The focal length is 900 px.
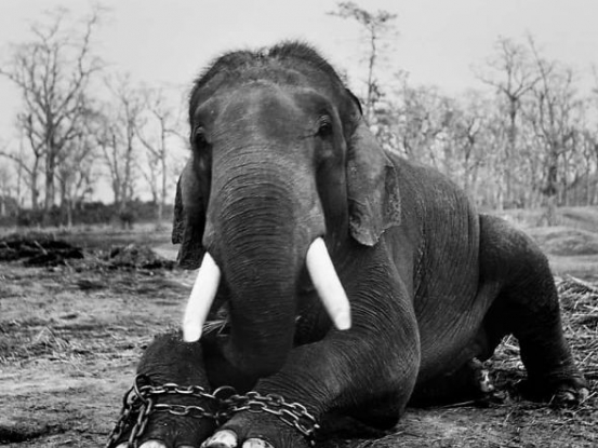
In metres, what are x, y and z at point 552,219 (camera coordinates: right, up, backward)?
(10.62, 0.18, -37.39)

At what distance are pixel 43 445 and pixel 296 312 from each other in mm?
1474

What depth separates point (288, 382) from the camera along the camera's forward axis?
413 centimetres

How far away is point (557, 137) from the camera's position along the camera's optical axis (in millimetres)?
45436

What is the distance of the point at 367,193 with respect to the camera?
4880 millimetres

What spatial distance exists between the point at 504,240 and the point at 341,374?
2.35 meters

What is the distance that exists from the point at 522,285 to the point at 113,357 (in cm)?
449

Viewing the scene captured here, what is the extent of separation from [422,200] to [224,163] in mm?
1960

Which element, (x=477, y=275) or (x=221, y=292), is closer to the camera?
(x=221, y=292)

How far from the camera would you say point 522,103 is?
44663 mm

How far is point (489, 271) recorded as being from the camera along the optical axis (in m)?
6.21

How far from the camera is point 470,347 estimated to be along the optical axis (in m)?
6.23

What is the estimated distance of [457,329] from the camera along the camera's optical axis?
5.96m

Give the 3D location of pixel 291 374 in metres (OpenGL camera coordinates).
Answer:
(-0.03, -0.70, -4.17)

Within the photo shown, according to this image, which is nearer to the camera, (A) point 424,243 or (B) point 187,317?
(B) point 187,317

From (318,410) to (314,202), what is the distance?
0.99 metres

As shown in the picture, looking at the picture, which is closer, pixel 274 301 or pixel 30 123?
pixel 274 301

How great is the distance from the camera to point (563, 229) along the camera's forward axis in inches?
1281

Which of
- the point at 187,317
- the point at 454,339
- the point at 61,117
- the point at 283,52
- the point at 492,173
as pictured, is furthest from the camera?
the point at 492,173

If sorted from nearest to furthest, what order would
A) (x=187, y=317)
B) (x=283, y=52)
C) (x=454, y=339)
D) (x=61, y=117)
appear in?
(x=187, y=317)
(x=283, y=52)
(x=454, y=339)
(x=61, y=117)

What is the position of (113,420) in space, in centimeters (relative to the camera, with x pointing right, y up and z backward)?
(-109, -115, -529)

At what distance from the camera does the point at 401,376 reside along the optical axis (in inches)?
181

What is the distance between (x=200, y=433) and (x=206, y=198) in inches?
52.3
